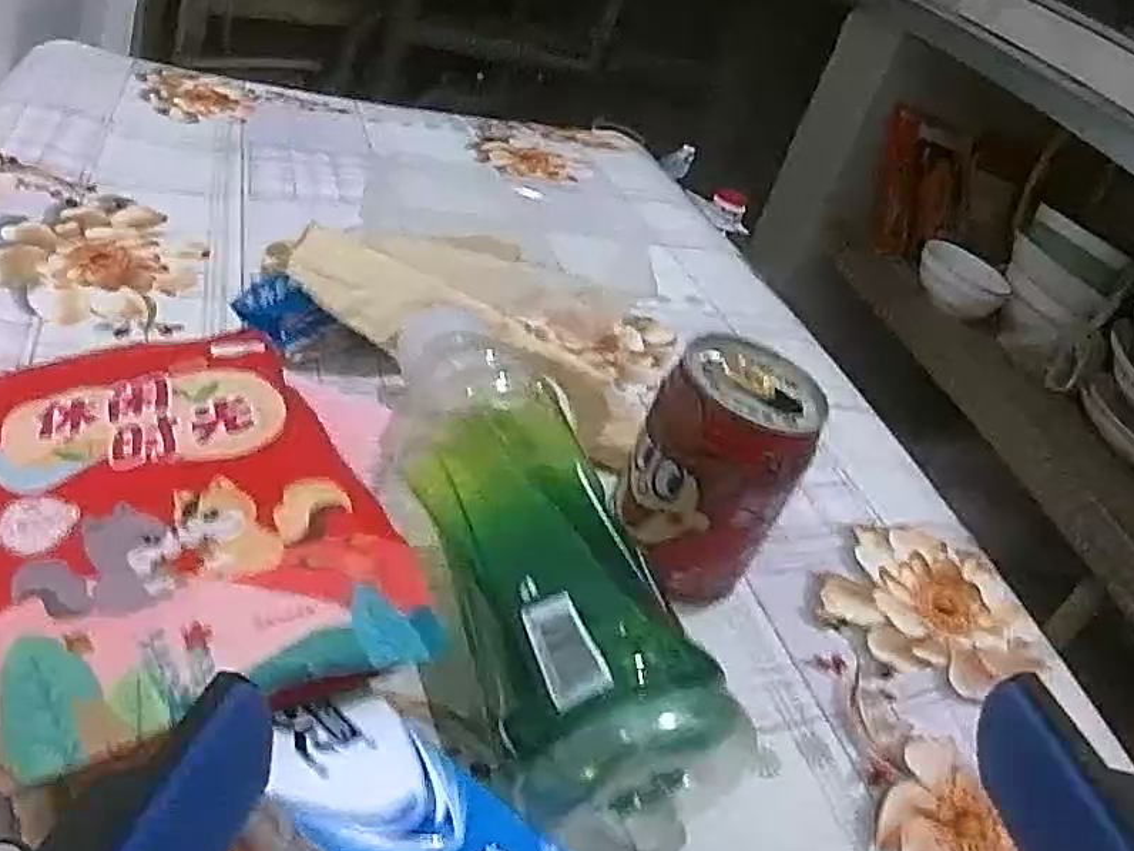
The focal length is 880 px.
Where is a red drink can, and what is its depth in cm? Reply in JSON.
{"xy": [722, 458], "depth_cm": 30.3}
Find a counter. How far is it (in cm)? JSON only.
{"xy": [1043, 16], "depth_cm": 75.6}
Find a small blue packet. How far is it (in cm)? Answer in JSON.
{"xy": [281, 308], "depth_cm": 36.0}
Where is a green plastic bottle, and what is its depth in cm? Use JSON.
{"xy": [544, 586], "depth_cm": 24.6}
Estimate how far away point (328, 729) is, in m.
0.213
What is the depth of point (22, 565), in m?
0.206
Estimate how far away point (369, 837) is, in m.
0.194
